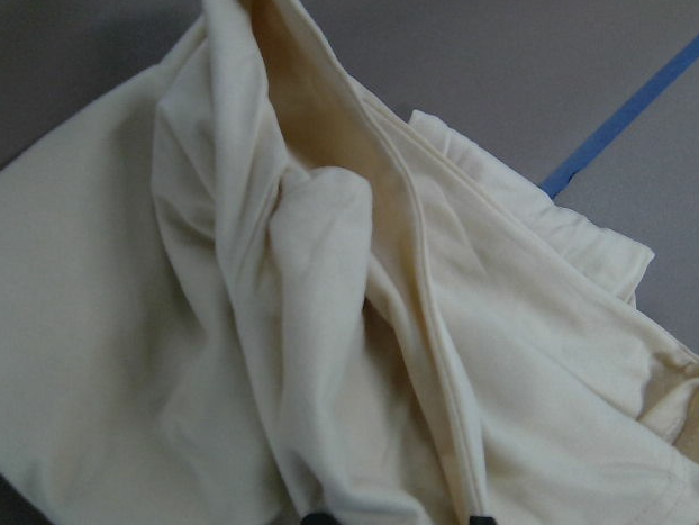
- depth at the point at 161,32 (cm): 21.1
- farther from viewpoint the point at 261,271 vs the point at 574,61: point at 574,61
- the point at 306,488 depth estimate (cm): 14.6
- far object the point at 293,168 vs the point at 663,57: point at 663,57
- the point at 648,157 distance from viewpoint (cm): 27.9
- est. distance the point at 161,32 to the point at 306,488 (cm): 18.2
